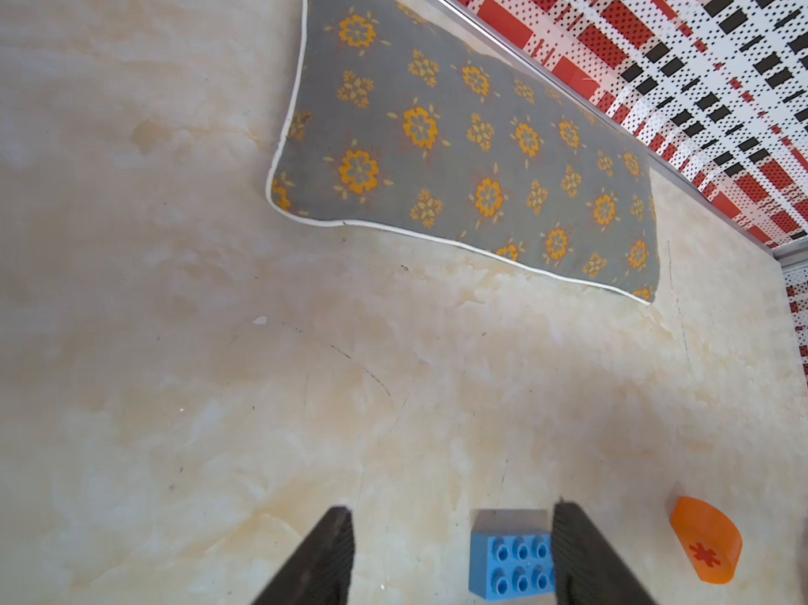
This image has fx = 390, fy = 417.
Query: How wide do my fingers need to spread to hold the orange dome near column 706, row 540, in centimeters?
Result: 4.9 centimeters
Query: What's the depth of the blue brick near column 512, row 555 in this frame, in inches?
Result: 9.6 inches
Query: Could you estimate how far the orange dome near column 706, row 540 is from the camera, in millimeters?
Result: 344 millimeters
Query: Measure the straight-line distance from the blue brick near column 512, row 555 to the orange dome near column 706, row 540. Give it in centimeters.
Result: 21.8 centimeters
